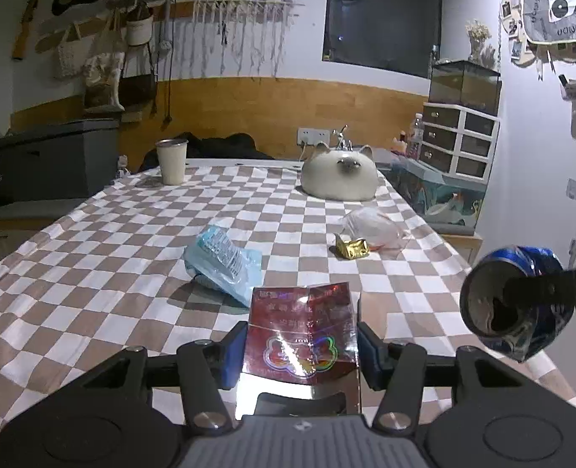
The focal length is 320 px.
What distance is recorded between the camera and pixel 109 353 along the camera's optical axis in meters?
0.23

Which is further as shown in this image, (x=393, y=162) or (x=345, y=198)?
(x=393, y=162)

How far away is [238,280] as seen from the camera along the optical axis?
31.5cm

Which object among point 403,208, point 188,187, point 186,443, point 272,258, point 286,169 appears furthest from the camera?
point 286,169

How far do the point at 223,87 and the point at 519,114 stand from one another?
138.2cm

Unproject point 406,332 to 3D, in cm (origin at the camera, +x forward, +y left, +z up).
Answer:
(28.4, -11.7, -9.7)

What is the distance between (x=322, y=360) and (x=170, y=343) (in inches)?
7.25

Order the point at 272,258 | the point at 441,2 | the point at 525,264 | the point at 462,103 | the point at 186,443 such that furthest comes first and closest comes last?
the point at 441,2 → the point at 462,103 → the point at 272,258 → the point at 525,264 → the point at 186,443

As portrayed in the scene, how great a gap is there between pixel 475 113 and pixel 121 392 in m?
1.32

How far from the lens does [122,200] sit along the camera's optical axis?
0.62 meters

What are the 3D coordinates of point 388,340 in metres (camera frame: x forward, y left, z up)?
(0.273, -0.094, -0.099)

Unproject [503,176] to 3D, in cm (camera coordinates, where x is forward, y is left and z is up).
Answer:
(101.8, -84.8, 24.3)

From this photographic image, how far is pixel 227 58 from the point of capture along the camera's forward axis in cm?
144.2

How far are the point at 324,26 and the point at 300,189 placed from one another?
47.71 inches

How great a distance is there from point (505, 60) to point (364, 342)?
4.579ft

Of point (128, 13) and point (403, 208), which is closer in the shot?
point (403, 208)

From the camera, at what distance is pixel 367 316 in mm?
285

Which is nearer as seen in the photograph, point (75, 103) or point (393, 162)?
point (393, 162)

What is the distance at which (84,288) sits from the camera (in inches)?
12.45

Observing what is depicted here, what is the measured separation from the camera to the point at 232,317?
29.6 cm

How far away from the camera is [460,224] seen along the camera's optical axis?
1207 millimetres

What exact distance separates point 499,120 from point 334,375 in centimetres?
133.7

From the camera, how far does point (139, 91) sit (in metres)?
1.43
